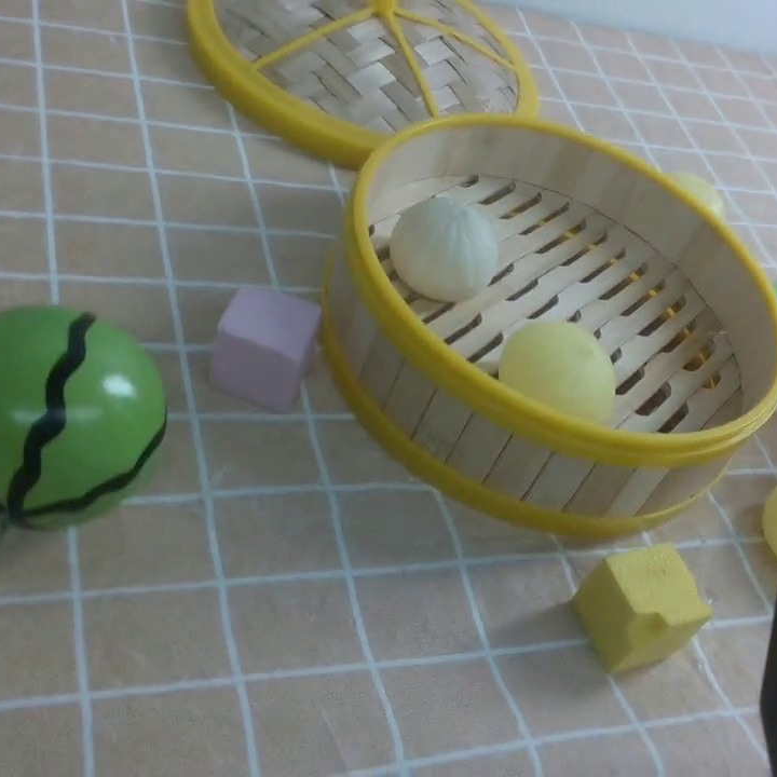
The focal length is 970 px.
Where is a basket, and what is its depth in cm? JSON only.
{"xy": [621, 260], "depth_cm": 53.4}
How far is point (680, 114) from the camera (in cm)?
74.5
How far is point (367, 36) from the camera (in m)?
0.58
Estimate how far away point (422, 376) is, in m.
0.39
